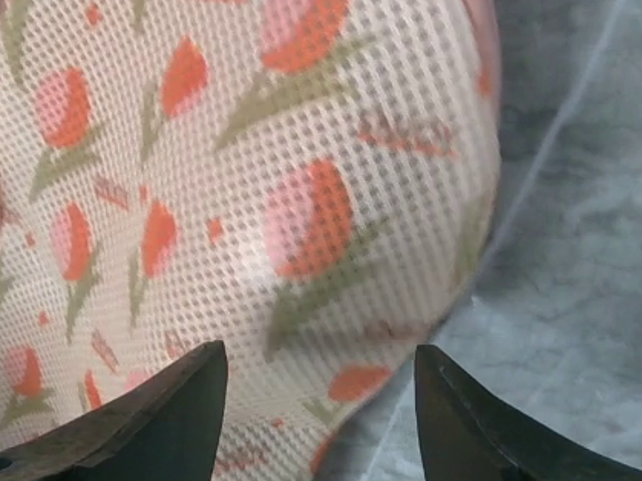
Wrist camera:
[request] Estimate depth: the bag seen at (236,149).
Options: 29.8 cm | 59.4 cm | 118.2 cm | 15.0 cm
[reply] 15.0 cm
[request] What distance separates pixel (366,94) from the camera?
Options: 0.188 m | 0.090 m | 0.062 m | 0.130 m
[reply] 0.130 m
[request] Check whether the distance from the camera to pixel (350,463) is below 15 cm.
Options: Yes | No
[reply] No
